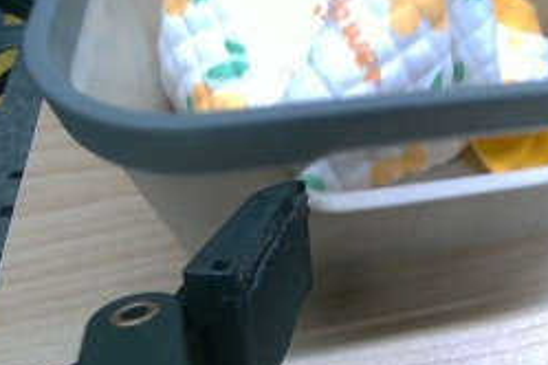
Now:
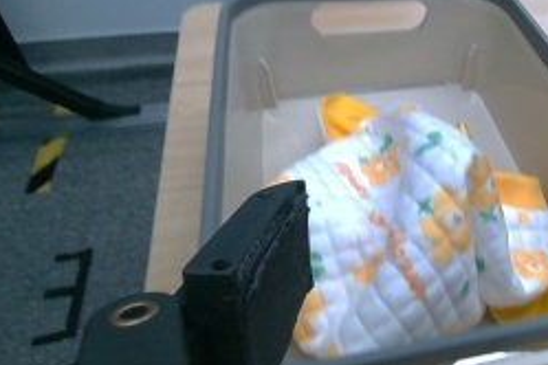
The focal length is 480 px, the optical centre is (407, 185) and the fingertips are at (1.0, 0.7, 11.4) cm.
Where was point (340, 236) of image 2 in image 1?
[273, 25]
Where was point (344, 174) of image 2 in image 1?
out of view
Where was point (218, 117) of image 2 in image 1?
out of view
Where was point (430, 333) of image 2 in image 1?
[392, 157]
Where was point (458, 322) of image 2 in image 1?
[429, 149]
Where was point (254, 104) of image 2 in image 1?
out of view
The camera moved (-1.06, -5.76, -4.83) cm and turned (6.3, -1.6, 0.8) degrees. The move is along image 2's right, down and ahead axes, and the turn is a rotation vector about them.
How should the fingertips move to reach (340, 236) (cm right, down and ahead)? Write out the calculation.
In image 1: (273, 25)
Lens distortion: small
Corrected for the turn = (273, 25) rotated by (-6.3, 1.6, -0.8) degrees = (289, 84)
Disparity in y = 84 − 236 = -152 px
Pixels from centre = 84 − 185 = -101 px
Depth = (focal length × move down − pixels from centre × move ahead) ÷ disparity = (480 × (-5.76) − (-101) × (-4.83)) ÷ (-152) = (-2764.8 − 487.83) ÷ (-152) = -3252.63 ÷ (-152) = 21.4 cm
Right of the camera = (x − centre x) × depth ÷ focal length = (340 − 407) × 21.4 ÷ 480 = -3.0 cm
Down from the camera = (y − centre y) × depth ÷ focal length = (236 − 185) × 21.4 ÷ 480 = 2.3 cm
From the fingertips = (right, down, depth) − fingertips = (-3.0, 2.3, 21.4) − (1.0, 0.7, 11.4) = (-4.0, 1.6, 10.0) cm
Is that point where the fingertips would close? no
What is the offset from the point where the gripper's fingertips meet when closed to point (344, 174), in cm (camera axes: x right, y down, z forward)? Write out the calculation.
In image 1: out of view, so can't triangulate
Estimated depth ≈ 24.9 cm
Right of the camera = (x − centre x) × depth ÷ focal length = (344 − 407) × 24.9 ÷ 480 = -3.3 cm
Down from the camera = (y − centre y) × depth ÷ focal length = (174 − 185) × 24.9 ÷ 480 = -0.6 cm
From the fingertips = (right, down, depth) − fingertips = (-3.3, -0.6, 24.9) − (1.0, 0.7, 11.4) = (-4.3, -1.3, 13.5) cm
Is that point where the fingertips would close? no
